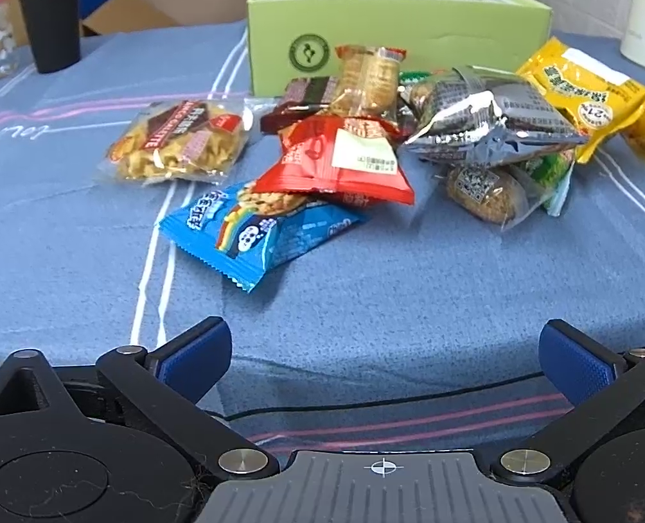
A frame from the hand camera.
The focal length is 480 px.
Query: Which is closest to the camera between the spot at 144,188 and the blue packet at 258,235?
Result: blue packet at 258,235
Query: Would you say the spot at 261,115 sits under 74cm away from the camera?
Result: Yes
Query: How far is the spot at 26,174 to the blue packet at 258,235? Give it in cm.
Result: 23.5
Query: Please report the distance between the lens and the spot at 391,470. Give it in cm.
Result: 6.3
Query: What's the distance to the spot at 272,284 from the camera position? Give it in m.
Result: 0.237
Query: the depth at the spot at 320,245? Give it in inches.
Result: 10.2
